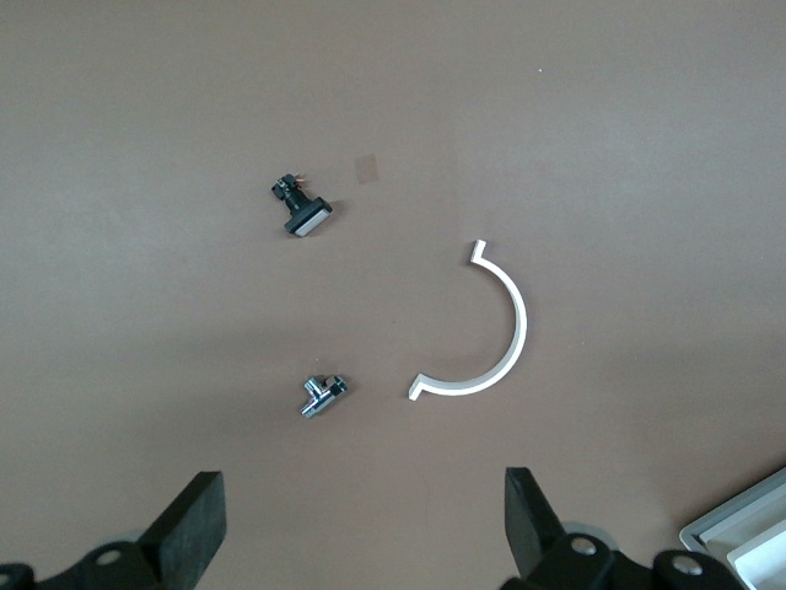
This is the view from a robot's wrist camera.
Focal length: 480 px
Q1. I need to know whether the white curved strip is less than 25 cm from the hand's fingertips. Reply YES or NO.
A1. NO

